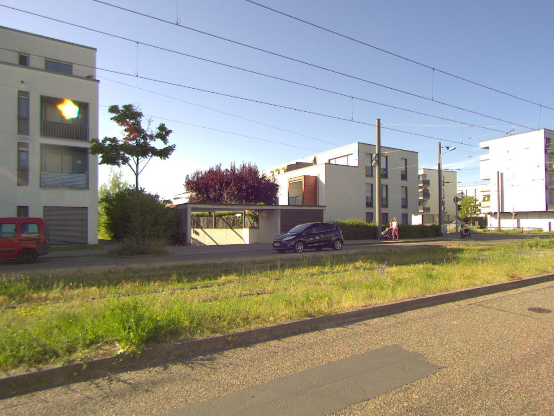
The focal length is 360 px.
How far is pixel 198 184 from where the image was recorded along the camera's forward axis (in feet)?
121

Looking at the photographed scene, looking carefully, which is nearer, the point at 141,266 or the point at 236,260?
the point at 141,266

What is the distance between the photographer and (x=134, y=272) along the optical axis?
9.12 m

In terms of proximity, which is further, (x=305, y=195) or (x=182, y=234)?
(x=305, y=195)

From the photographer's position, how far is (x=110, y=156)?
16613 mm

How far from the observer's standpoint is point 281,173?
39.3m

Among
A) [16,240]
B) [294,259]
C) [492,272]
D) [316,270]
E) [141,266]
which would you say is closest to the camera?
[492,272]

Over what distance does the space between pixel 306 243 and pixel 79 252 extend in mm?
10313

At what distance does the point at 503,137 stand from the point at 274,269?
230 ft

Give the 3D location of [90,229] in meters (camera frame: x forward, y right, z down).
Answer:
(21.92, -11.47, 1.26)

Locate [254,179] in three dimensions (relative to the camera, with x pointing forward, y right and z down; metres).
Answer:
(32.61, -2.00, -2.53)

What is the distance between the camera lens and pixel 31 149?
20377 millimetres

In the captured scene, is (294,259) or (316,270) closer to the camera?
(316,270)

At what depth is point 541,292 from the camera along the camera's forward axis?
669 centimetres

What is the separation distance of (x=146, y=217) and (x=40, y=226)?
8.09m

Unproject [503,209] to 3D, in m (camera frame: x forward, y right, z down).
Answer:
(66.38, 42.46, 0.24)

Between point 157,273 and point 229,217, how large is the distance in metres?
22.6

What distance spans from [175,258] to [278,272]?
15.9 ft

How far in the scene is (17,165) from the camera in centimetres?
2007

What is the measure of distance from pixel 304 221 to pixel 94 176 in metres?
14.4

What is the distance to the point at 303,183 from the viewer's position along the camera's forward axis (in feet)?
108

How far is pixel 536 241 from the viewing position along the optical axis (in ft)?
63.7

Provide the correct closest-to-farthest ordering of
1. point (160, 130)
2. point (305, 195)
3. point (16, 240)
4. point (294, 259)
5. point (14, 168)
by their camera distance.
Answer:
point (294, 259), point (16, 240), point (160, 130), point (14, 168), point (305, 195)
